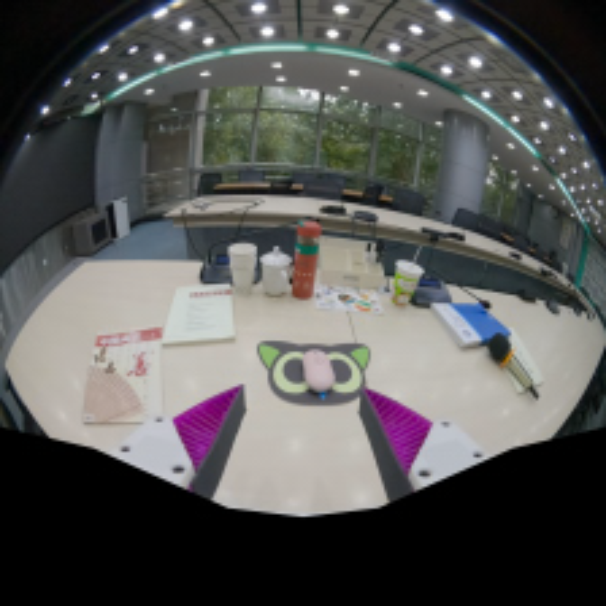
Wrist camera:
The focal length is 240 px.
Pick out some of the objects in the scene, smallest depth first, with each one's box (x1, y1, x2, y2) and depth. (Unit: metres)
magazine with fan picture: [84, 327, 162, 425]; 0.370 m
pink computer mouse: [303, 349, 335, 392]; 0.431 m
red bottle: [292, 222, 322, 300]; 0.601 m
white paper cup: [227, 243, 257, 295]; 0.615 m
blue book: [433, 303, 511, 346]; 0.625 m
white ceramic teapot: [260, 246, 292, 295]; 0.635 m
green and white cup: [392, 260, 425, 306]; 0.643 m
sticker sheet: [317, 284, 384, 314]; 0.721 m
beige box: [319, 235, 384, 289]; 0.801 m

